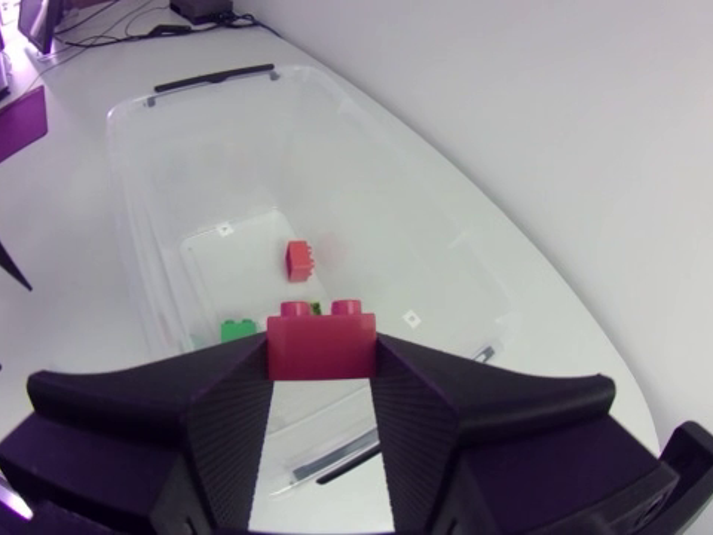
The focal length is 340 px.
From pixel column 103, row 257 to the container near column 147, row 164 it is 14.7 centimeters.
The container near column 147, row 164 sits 24.0 centimeters from the camera.
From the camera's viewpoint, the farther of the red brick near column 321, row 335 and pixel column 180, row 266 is pixel column 180, row 266.
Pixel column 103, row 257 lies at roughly 30.3 centimeters from the camera.
